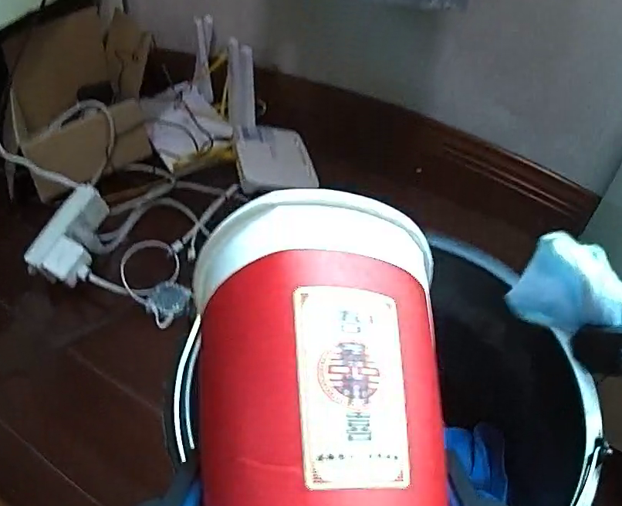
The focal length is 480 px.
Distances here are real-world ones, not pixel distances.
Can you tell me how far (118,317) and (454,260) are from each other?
407 mm

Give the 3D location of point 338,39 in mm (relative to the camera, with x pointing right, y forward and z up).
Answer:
(42, 703, 346)

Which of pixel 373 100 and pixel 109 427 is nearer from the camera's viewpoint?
pixel 109 427

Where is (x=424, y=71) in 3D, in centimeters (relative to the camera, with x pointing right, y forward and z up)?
(16.8, 67.2, 28.3)

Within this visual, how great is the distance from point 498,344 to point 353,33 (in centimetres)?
56.2

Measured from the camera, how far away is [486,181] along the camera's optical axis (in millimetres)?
730

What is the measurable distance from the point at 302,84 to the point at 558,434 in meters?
0.689

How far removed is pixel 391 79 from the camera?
707 millimetres

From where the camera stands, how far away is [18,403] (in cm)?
44.8

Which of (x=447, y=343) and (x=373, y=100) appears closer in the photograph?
(x=447, y=343)

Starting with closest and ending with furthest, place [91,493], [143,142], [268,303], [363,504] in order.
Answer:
1. [363,504]
2. [268,303]
3. [91,493]
4. [143,142]

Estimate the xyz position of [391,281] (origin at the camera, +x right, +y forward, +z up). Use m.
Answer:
(0.017, 0.100, -0.006)

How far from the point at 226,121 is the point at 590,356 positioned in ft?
2.284

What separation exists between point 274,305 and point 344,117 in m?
0.731

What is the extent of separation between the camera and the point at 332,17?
0.680 m

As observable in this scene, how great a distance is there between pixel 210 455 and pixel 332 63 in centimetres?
74.5

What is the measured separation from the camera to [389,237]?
0.351ft

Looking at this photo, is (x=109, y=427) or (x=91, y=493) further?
(x=109, y=427)

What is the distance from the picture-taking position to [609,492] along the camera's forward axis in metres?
0.409

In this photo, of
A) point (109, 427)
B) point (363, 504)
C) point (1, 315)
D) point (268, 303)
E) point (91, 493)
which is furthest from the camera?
point (1, 315)

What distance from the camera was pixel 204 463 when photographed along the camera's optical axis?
8.7 centimetres

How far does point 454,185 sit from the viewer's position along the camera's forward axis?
2.363 ft

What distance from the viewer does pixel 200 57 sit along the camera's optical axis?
79.2 centimetres
